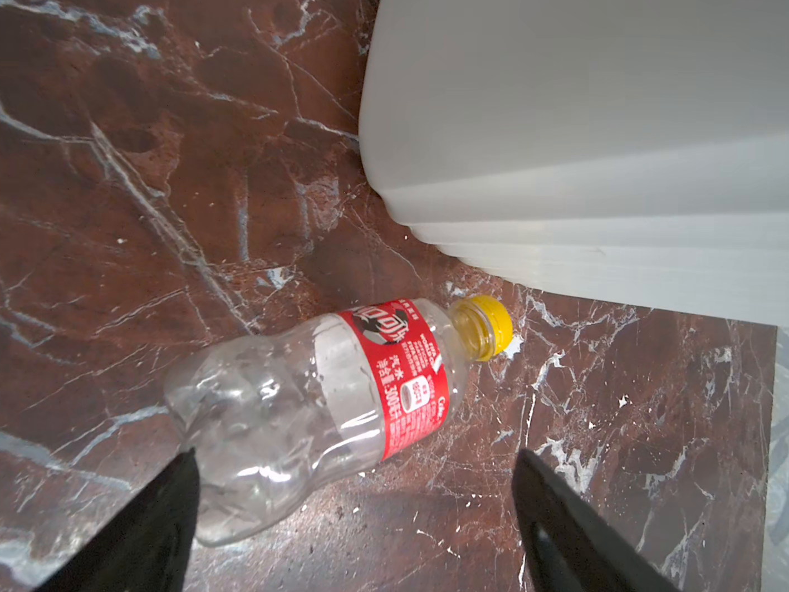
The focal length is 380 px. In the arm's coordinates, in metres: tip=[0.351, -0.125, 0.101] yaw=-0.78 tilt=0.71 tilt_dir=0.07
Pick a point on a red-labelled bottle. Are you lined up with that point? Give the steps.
Red-labelled bottle: at (321, 407)
Going straight down, the gripper lands at: (301, 430)
Error right in the picture ≈ 0.006 m
Error up in the picture ≈ 0.006 m
Picture right, in the arm's axes = (cos(yaw), sin(yaw)) = (cos(-0.78), sin(-0.78)) = (0.711, -0.703)
Picture up, in the arm's axes = (-sin(yaw), cos(yaw)) = (0.703, 0.711)
Move = error right · picture right + error up · picture up = 0.006 · (0.711, -0.703) + 0.006 · (0.703, 0.711) = (0.008, 0.000) m
Goal = tip + move = (0.351, -0.125) + (0.008, 0.000) = (0.359, -0.125) m
Distance to move = √(0.008² + 0.000²) = 0.008 m
Lined up (within 0.02 m)? 0.008 < 0.02, so yes
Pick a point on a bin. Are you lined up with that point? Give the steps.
Bin: at (633, 101)
Going straight down, the gripper lands at: (301, 430)
Error right in the picture ≈ 0.041 m
Error up in the picture ≈ 0.082 m
Picture right, in the arm's axes = (cos(yaw), sin(yaw)) = (cos(-0.78), sin(-0.78)) = (0.711, -0.703)
Picture up, in the arm's axes = (-sin(yaw), cos(yaw)) = (0.703, 0.711)
Move = error right · picture right + error up · picture up = 0.041 · (0.711, -0.703) + 0.082 · (0.703, 0.711) = (0.087, 0.029) m
Goal = tip + move = (0.351, -0.125) + (0.087, 0.029) = (0.438, -0.096) m
Distance to move = √(0.087² + 0.029²) = 0.092 m
Lined up (within 0.02 m)? 0.092 ≥ 0.02, so no
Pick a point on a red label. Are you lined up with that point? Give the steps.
Red label: at (402, 376)
Going straight down, the gripper lands at: (301, 430)
Error right in the picture ≈ 0.038 m
Error up in the picture ≈ 0.013 m
Picture right, in the arm's axes = (cos(yaw), sin(yaw)) = (cos(-0.78), sin(-0.78)) = (0.711, -0.703)
Picture up, in the arm's axes = (-sin(yaw), cos(yaw)) = (0.703, 0.711)
Move = error right · picture right + error up · picture up = 0.038 · (0.711, -0.703) + 0.013 · (0.703, 0.711) = (0.036, -0.017) m
Goal = tip + move = (0.351, -0.125) + (0.036, -0.017) = (0.387, -0.142) m
Distance to move = √(0.036² + (-0.017)²) = 0.040 m
Lined up (within 0.02 m)? 0.040 ≥ 0.02, so no
